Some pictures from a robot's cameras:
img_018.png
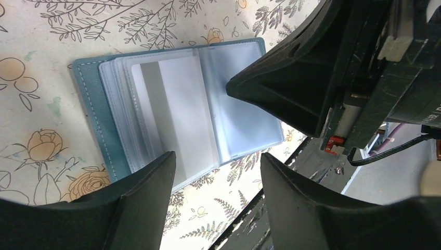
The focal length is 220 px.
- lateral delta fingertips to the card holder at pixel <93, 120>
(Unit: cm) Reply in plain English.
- Maybe 7.8 centimeters left.
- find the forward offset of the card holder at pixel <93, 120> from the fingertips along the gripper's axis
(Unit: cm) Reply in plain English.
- 1.2 centimeters in the pointing direction.
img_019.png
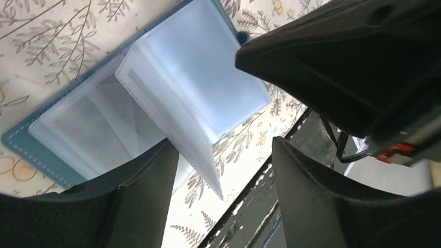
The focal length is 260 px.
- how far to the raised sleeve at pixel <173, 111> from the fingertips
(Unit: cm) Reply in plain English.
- The fingertips are 3.5 centimeters from the raised sleeve at pixel <173, 111>.
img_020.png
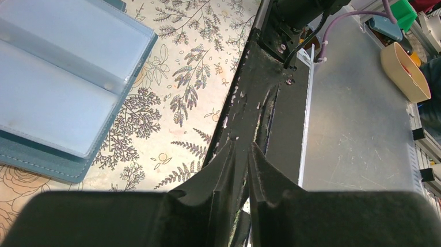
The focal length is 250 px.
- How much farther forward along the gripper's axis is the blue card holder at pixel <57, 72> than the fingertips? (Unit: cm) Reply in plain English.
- Around 5.9 centimeters to go.
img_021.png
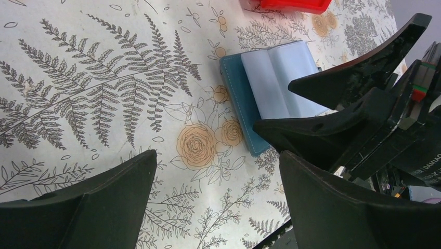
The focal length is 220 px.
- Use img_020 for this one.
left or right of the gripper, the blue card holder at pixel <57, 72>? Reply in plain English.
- Left.
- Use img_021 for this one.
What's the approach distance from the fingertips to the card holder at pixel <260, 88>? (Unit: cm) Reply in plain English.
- Estimated 9.7 centimeters.
